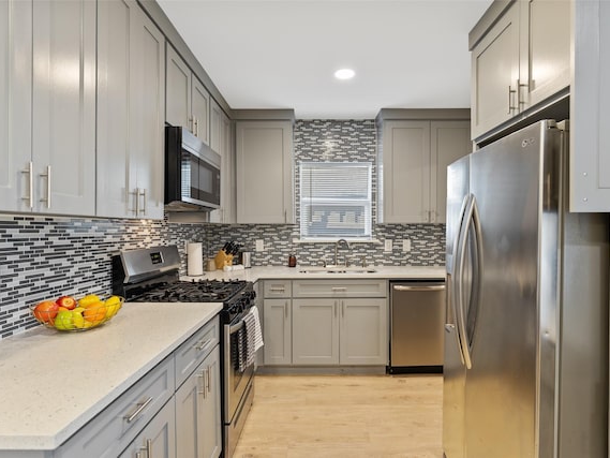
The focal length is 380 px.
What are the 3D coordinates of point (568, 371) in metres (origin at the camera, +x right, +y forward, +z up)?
(0.92, 1.30, -0.50)

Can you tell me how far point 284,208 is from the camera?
3.84 m

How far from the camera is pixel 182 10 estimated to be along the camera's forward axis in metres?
2.05

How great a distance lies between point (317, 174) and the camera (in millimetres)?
4162

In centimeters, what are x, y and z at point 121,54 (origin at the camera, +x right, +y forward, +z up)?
(-80, 167, 76)

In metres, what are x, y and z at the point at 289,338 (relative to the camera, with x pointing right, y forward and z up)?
(-0.14, 3.47, -1.00)

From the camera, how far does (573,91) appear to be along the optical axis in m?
1.25

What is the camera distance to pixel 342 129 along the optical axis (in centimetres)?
412

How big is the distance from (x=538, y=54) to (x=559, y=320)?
1.07m

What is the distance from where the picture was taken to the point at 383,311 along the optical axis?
3452 millimetres

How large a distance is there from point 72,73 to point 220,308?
50.4 inches

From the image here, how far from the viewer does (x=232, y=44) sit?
2.41 m

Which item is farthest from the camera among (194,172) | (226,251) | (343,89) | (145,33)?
(226,251)

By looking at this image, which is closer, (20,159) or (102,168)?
(20,159)

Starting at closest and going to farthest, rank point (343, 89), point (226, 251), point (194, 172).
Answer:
point (194, 172) < point (343, 89) < point (226, 251)

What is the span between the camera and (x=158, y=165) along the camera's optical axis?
2.08 metres

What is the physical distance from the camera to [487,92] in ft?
6.61

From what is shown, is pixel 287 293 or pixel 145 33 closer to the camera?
pixel 145 33

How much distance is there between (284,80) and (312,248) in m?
1.79

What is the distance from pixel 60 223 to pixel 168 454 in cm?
112

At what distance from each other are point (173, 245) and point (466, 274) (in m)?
2.15

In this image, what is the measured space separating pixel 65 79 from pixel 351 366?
10.1 ft
